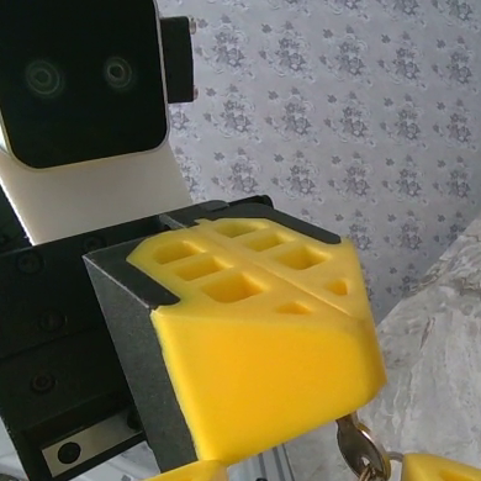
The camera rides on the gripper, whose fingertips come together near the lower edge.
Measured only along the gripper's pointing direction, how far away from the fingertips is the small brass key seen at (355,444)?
Approx. 6 mm.
